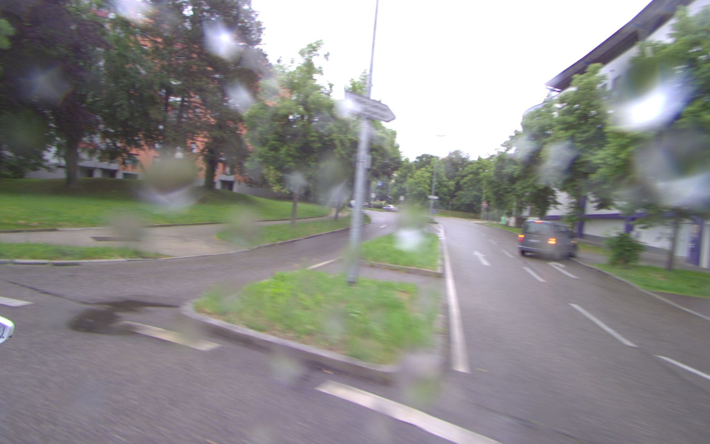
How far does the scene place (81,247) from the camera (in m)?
9.74

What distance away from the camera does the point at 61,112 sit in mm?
19347

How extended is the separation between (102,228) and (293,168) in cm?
861

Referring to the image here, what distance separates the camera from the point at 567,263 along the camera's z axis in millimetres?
17030

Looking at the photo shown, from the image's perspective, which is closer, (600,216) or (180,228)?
(180,228)

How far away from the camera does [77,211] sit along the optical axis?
15.3m

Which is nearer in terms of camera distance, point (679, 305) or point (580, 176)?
point (679, 305)

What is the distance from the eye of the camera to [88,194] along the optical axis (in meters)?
26.3

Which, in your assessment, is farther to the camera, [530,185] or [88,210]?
[530,185]

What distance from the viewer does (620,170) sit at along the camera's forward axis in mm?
14083

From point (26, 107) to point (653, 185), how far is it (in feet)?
97.9

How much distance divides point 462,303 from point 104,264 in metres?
8.34

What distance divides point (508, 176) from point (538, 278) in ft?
96.6

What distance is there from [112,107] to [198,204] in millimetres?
8021

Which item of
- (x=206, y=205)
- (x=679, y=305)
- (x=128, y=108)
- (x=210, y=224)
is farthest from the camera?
(x=206, y=205)

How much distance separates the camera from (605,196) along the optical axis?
2453 cm

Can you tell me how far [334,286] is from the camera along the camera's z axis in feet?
21.8

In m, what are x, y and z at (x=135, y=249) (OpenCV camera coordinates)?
(-6.23, 0.48, 10.30)

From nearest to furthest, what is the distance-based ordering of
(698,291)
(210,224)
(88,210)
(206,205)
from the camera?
(698,291)
(88,210)
(210,224)
(206,205)

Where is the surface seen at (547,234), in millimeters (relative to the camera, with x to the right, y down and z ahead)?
(9234, 115, 17611)

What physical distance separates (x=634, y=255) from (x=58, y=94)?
94.1 feet

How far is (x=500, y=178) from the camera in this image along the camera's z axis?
40519 millimetres

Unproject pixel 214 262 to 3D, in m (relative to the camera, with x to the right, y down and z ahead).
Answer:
(-4.07, 0.83, 10.43)
